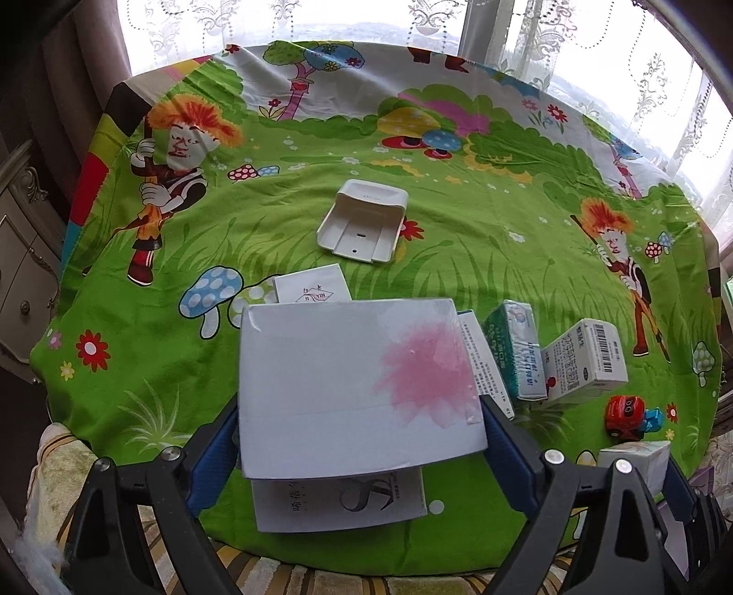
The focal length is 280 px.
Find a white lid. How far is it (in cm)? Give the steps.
Pixel: (362, 224)
Edge pixels: (328, 211), (400, 230)
Span in the image = sqrt((400 - 328)**2 + (230 - 211)**2) = 74 px
True span ~ 6.4 cm
Depth = focal length * true span / span in the image = 280 * 6.4 / 74 = 24.2 cm
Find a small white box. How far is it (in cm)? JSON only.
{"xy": [487, 375], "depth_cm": 14.9}
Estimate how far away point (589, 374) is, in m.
0.116
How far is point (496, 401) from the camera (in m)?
0.141
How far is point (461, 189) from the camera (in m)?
0.291
